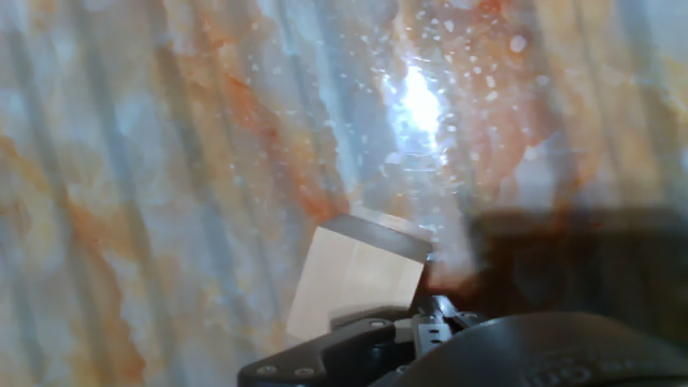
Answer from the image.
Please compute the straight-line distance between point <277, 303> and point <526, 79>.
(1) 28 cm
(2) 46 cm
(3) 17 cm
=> 3
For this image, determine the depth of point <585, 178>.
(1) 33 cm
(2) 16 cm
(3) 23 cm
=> 3
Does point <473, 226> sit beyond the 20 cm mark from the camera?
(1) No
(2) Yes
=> 2
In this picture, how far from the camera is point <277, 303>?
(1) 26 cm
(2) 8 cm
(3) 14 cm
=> 1
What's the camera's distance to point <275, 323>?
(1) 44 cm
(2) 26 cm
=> 2
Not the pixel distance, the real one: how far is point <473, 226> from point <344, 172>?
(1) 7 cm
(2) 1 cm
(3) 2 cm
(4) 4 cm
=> 1
